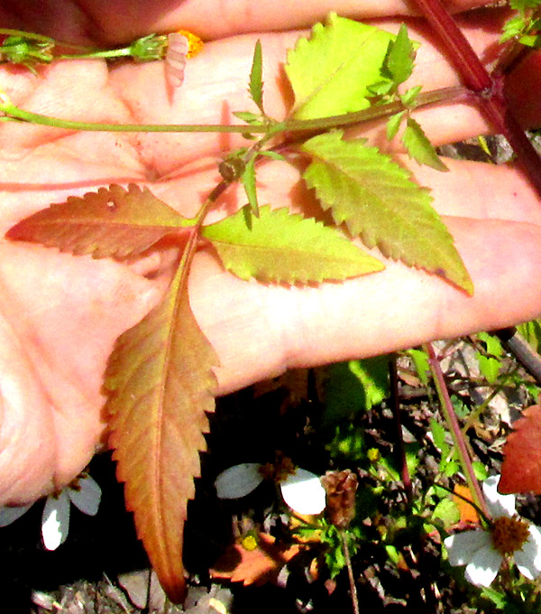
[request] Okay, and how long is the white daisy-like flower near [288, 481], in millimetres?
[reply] Roughly 28 mm.
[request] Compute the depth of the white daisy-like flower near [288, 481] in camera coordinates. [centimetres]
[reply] Roughly 28.4 cm.
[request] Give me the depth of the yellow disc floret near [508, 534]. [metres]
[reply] Roughly 0.270 m.
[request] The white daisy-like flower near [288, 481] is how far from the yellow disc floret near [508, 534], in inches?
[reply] Roughly 2.2 in.
